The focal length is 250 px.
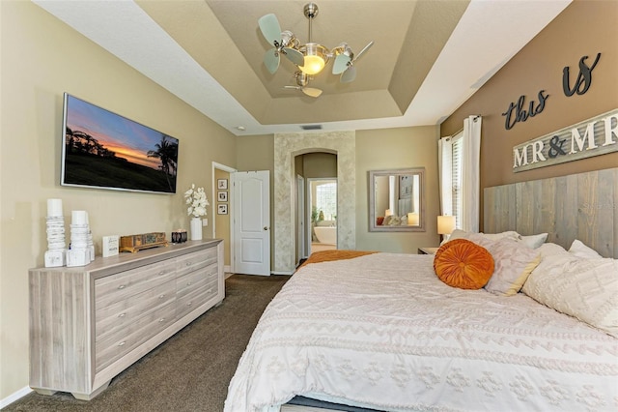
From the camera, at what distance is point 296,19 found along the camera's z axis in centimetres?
251

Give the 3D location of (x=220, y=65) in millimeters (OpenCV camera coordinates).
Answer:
(-1053, -1674, 2941)

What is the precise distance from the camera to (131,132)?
103 inches

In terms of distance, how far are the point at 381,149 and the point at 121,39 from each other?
416 cm

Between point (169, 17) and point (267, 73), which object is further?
point (267, 73)

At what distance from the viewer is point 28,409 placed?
66.3 inches

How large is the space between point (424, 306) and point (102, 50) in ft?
11.6

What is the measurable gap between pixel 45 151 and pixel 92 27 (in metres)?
1.15

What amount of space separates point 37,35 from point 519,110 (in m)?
4.24

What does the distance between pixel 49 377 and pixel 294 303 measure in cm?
193

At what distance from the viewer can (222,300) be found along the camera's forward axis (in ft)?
11.8

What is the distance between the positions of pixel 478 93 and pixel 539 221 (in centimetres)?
199

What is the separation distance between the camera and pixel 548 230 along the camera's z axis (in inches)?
81.3

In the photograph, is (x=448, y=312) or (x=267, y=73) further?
(x=267, y=73)

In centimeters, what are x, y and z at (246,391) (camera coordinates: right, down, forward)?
(-31, 91, 121)

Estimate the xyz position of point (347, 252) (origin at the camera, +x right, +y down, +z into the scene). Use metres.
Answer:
(0.48, 0.59, 3.13)

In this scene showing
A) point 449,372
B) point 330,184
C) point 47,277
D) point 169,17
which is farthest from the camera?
point 330,184

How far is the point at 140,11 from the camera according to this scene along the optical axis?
1968mm

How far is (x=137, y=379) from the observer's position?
1.99 m

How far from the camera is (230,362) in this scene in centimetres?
222

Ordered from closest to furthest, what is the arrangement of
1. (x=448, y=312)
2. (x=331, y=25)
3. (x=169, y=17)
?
(x=448, y=312), (x=169, y=17), (x=331, y=25)

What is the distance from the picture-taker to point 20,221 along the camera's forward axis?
1.80 m

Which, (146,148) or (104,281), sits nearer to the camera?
(104,281)
